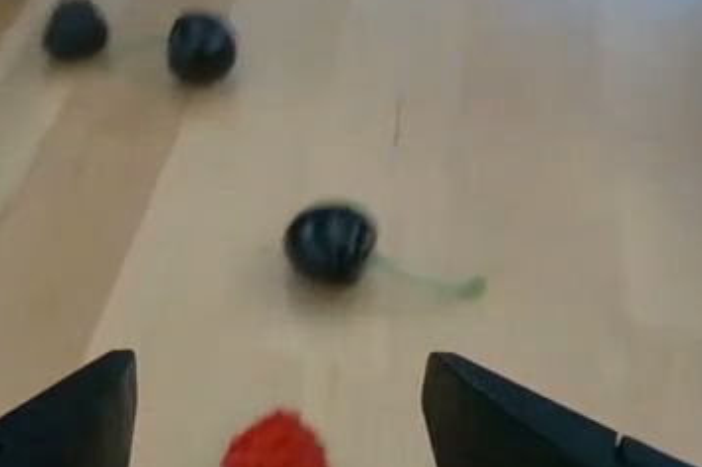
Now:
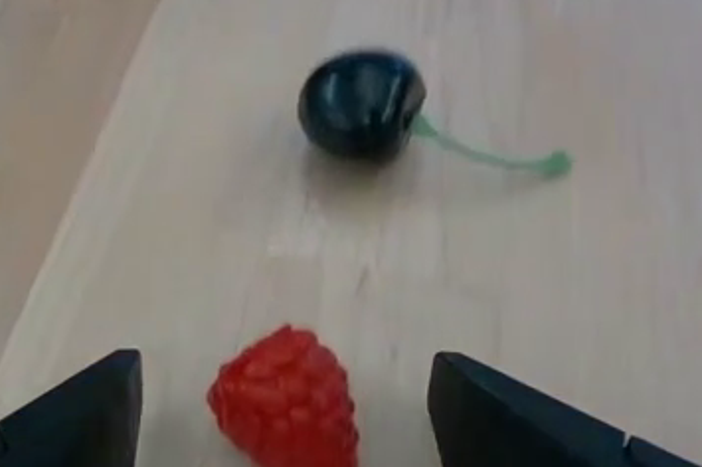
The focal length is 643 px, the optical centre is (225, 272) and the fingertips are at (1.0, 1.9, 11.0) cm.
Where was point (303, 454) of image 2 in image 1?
out of view
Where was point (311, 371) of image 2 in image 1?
[299, 441]
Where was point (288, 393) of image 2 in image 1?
[282, 458]
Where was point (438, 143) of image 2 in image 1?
[387, 269]
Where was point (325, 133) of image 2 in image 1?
[304, 262]
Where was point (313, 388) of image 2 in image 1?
[300, 454]
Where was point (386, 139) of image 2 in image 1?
[349, 268]
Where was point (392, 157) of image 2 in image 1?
[353, 281]
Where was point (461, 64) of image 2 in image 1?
[403, 209]
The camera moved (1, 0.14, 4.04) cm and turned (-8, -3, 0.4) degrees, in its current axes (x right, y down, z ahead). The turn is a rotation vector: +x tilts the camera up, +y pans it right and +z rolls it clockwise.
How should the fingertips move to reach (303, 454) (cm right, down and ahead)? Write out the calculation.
Same point in image 1: out of view, so can't triangulate
Depth ≈ 10.3 cm
Right of the camera = (x - centre x) × depth / focal length = (303 - 225) × 10.3 / 643 = 1.2 cm
Down from the camera = (y - centre y) × depth / focal length = (454 - 272) × 10.3 / 643 = 2.9 cm
Offset = (right, down, depth) - fingertips = (1.2, 2.9, 10.3) - (1.0, 1.9, 11.0) = (0.2, 1.0, -0.7) cm
Between the fingers? yes
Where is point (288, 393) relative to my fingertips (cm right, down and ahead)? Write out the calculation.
Same point in image 1: (282, 458)
Lens distortion: small
With the camera's turn undone = (282, 458) rotated by (8, 3, -0.4) degrees = (315, 364)
Disparity in y = 364 - 393 = -29 px
Pixels from centre = 364 - 272 = 92 px
Depth = (focal length × move down - pixels from centre × move ahead) / disparity = (643 × 0.14 - 92 × 4.04) / (-29) = (90.02 - 371.68) / (-29) = -281.66 / (-29) = 9.7 cm
Right of the camera = (x - centre x) × depth / focal length = (288 - 225) × 9.7 / 643 = 1.0 cm
Down from the camera = (y - centre y) × depth / focal length = (393 - 272) × 9.7 / 643 = 1.8 cm
Offset = (right, down, depth) - fingertips = (1.0, 1.8, 9.7) - (1.0, 1.9, 11.0) = (0.0, -0.1, -1.3) cm
Between the fingers? yes
